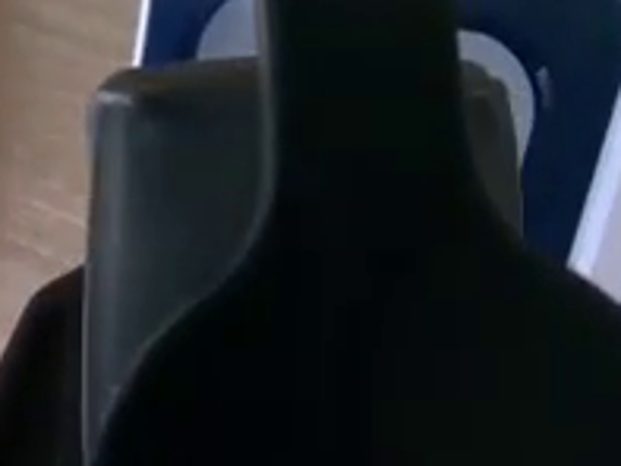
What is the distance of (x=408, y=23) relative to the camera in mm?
70

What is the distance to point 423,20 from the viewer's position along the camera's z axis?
7.1cm

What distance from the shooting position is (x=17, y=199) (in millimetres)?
294

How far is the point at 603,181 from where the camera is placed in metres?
0.153

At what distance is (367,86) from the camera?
6.8cm

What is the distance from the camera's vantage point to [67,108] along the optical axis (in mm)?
287

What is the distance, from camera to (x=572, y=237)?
15.5cm

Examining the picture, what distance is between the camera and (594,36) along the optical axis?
0.498 ft
